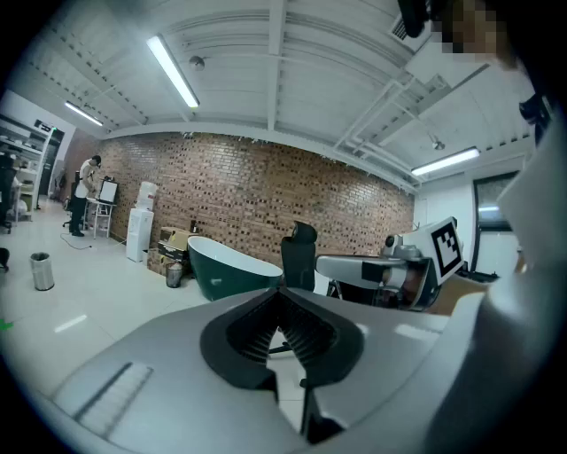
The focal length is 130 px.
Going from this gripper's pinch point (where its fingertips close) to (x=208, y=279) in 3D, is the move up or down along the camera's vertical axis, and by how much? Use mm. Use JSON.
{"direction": "down", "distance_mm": 542}

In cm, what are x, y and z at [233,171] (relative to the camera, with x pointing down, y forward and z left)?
(-87.6, 204.2, 75.9)

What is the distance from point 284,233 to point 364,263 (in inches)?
77.05

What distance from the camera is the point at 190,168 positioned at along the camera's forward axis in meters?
1.99

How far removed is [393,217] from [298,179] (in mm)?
2106

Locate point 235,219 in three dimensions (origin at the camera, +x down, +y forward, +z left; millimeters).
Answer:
(-92, 2027, 696)

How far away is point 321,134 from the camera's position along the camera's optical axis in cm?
216.4

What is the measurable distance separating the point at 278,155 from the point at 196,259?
6.385 ft

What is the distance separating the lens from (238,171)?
204.8 cm

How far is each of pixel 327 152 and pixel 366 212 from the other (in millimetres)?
1291

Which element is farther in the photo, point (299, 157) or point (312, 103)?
point (299, 157)

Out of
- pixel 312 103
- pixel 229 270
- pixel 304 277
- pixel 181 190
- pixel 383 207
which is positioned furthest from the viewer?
pixel 383 207

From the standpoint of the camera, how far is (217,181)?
79.51 inches

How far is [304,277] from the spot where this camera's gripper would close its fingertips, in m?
1.05

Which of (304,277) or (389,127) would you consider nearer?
(304,277)

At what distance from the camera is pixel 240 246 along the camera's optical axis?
2025 mm

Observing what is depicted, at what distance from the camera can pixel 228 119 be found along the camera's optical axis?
84.74 inches

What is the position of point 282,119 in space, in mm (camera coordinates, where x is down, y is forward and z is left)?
(-1864, 2005, -37)

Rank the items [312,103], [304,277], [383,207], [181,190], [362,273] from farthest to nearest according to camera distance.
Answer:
[383,207]
[181,190]
[312,103]
[304,277]
[362,273]

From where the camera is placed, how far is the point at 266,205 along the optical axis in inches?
81.43

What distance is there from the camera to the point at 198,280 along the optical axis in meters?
1.37

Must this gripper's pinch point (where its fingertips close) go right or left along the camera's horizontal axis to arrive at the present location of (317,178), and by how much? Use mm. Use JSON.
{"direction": "right", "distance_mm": 618}

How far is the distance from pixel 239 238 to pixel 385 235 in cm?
269.9

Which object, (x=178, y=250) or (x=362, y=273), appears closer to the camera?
(x=362, y=273)

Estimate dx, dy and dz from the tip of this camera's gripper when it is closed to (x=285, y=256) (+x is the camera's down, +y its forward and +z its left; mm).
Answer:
(167, 817, -31)

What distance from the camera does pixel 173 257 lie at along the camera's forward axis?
1532 mm

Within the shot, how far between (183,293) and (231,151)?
7.402 feet
